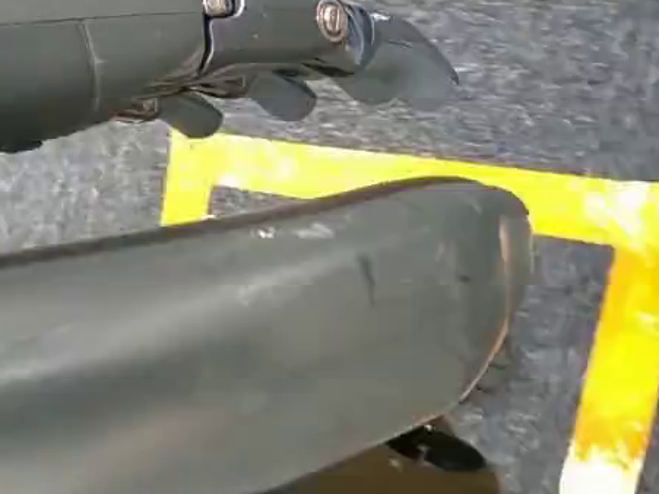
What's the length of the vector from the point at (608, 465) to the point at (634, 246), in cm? around 20.4 cm
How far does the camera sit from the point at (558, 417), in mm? around 601 mm
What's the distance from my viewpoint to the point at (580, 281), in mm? around 591 mm
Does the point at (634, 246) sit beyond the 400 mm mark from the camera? yes
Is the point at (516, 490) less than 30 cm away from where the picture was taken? no
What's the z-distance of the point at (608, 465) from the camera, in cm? around 59.3 cm
